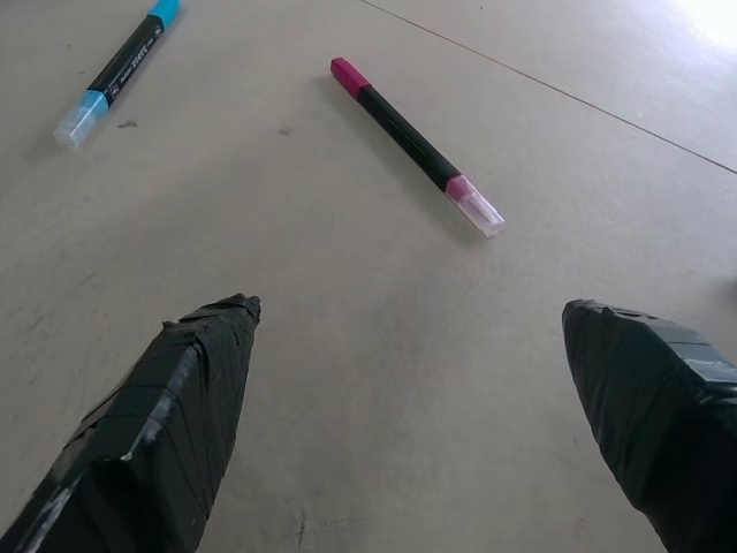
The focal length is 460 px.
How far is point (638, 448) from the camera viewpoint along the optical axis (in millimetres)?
72

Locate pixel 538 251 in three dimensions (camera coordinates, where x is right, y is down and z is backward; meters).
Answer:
(0.077, -0.011, -0.200)

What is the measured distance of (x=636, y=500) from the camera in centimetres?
7.2

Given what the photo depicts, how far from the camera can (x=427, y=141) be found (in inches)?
8.75

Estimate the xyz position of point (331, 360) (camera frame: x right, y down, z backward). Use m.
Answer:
(-0.011, 0.029, -0.157)

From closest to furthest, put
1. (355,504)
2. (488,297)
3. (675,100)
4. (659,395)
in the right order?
1. (659,395)
2. (355,504)
3. (488,297)
4. (675,100)

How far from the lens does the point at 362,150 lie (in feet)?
0.738

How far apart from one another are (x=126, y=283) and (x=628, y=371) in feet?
0.521

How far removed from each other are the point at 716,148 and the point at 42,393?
1.167ft

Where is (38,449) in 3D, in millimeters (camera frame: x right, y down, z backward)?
(-93, 50, -128)

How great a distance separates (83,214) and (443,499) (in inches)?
6.73

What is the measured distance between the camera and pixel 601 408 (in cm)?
8.4

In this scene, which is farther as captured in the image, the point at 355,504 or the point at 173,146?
the point at 173,146

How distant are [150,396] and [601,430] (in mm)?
77

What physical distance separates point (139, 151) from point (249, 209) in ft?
0.204

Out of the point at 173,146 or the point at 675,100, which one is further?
the point at 675,100

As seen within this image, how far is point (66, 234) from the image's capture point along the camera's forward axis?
0.175 meters

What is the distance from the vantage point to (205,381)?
7.1 cm

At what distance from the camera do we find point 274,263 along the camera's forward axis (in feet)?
0.585

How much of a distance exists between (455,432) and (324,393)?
0.146 ft

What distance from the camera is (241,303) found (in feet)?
0.316

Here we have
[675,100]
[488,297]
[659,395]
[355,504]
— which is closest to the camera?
[659,395]

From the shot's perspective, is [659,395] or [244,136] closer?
[659,395]
